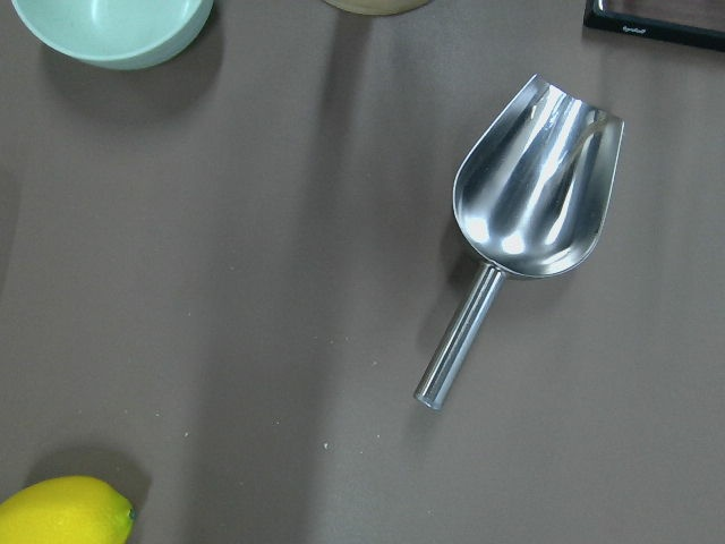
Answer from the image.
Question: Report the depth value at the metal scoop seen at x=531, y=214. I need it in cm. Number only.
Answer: 34.4

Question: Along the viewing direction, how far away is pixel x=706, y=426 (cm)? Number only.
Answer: 35.5

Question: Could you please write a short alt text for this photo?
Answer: A shiny metal scoop lies on a grey-brown surface, with a yellow fruit-like object and a pale green bowl partly in view.

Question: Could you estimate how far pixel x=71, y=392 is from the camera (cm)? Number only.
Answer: 36.9

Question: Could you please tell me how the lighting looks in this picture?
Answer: The lighting is fairly dim, with soft shadows across the surface and a few bright highlights.

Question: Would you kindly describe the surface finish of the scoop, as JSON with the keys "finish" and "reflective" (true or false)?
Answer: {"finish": "smooth, polished metal", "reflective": true}

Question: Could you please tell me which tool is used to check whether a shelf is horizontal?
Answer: A spirit level

